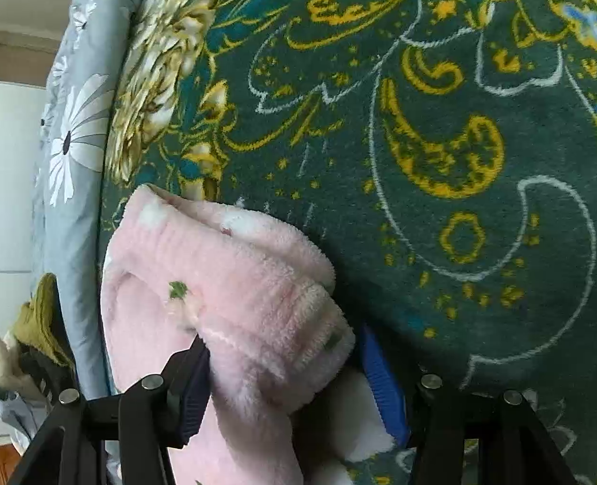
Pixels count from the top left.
lens-to-dark green floral cover near (x=457, y=136) distance ... 9.3 centimeters
distance from camera to the surface at (x=217, y=310) ... 9.8 centimeters
more distant of the surface at (x=445, y=178) / the surface at (x=350, y=289) ... The surface at (x=350, y=289)
camera-to-surface at (x=378, y=25) distance ... 10.7 centimeters
depth to the surface at (x=264, y=239) ... 11.2 centimeters
